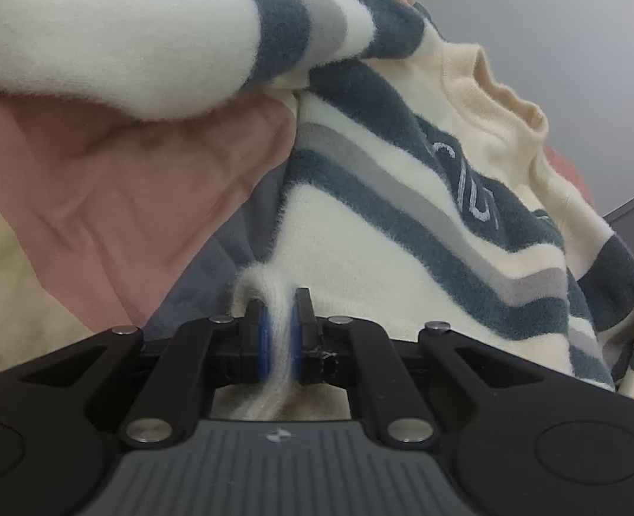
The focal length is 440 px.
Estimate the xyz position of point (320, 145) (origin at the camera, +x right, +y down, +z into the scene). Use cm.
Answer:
(0.2, -6.0, 23.3)

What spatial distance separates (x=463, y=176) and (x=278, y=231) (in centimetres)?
21.4

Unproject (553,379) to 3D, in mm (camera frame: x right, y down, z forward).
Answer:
(45, 25, 74)

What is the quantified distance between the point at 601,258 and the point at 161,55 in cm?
55.6

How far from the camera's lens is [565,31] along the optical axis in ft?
4.37

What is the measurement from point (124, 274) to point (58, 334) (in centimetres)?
3.7

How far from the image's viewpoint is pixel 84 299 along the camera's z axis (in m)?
0.13

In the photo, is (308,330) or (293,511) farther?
(308,330)

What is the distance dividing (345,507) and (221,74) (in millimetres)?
170

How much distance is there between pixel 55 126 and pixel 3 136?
2.6 centimetres

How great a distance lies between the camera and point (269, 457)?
0.193ft

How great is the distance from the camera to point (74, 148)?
0.15 meters

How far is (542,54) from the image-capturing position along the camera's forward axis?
1420 millimetres

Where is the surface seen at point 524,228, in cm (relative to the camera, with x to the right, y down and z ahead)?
(18.4, -2.0, 36.1)

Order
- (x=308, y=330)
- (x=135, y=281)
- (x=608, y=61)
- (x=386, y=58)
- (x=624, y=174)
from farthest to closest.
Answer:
(x=624, y=174)
(x=608, y=61)
(x=386, y=58)
(x=135, y=281)
(x=308, y=330)

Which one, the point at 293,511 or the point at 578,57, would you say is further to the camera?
the point at 578,57

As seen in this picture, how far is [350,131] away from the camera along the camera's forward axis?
254 mm

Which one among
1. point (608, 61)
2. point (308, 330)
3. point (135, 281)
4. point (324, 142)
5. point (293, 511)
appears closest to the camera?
point (293, 511)

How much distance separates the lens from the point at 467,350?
95 mm

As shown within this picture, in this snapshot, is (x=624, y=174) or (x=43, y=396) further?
(x=624, y=174)

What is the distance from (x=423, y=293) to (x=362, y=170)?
75 mm

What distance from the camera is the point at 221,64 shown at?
6.70 inches

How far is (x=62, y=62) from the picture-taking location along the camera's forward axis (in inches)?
4.80
